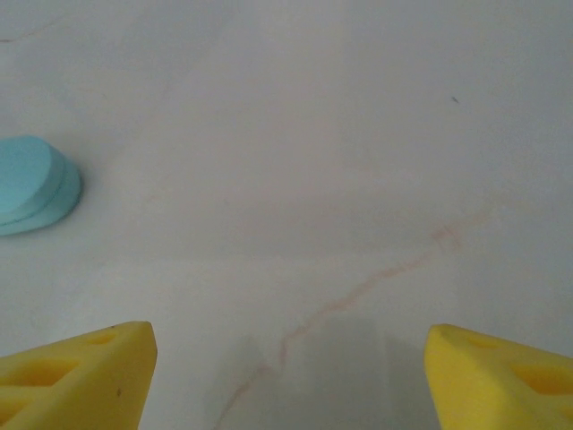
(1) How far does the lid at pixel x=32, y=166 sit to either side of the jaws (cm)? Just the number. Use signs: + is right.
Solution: -11.1
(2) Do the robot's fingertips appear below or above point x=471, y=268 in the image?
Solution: below
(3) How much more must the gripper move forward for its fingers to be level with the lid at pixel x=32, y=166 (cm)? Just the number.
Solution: 7.3
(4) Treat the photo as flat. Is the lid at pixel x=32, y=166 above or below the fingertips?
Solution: above
